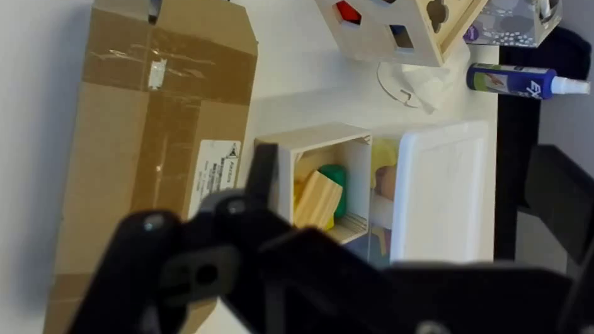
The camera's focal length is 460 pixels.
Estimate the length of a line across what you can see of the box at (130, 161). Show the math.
True size ≈ 14.9 cm
Edge pixels: (71, 153), (235, 177)
Size in the image = √((235 − 71)² + (177 − 153)²) = 166 px
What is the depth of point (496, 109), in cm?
94.9
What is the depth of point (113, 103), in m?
0.35
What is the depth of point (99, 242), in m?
0.35
